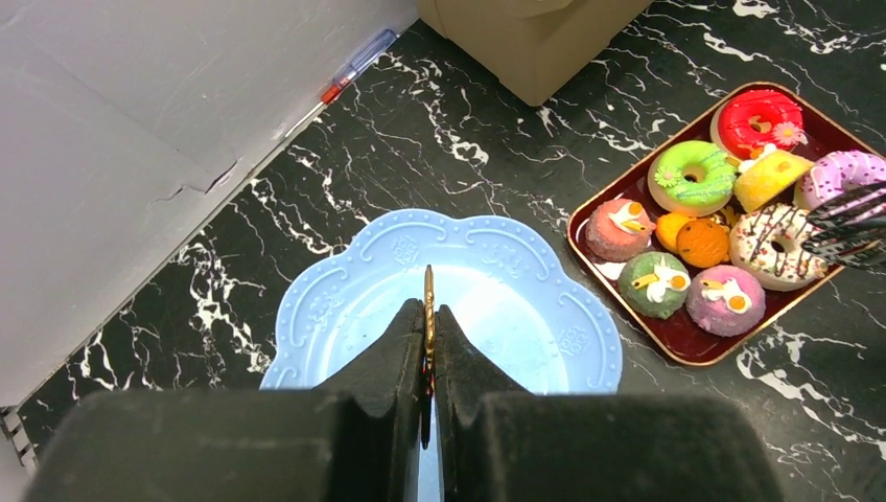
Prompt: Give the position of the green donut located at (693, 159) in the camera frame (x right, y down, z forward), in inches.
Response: [8.9, -3.3, 15.4]

